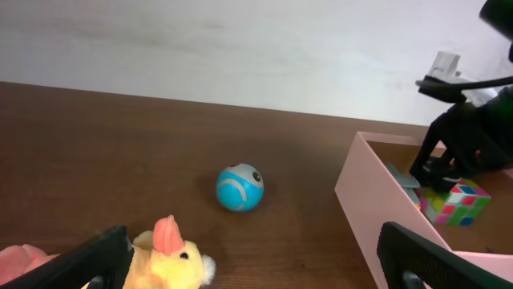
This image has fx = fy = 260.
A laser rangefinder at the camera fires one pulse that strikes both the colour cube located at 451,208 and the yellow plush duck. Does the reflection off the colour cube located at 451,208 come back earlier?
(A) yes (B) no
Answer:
B
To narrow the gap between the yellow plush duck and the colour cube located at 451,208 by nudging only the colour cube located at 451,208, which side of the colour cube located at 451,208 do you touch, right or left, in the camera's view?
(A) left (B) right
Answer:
B
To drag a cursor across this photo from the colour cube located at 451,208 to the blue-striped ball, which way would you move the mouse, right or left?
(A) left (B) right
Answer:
A
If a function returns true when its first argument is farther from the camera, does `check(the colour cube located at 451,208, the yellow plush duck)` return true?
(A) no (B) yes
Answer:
B
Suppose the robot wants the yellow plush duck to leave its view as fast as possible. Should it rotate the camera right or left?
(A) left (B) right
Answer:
B
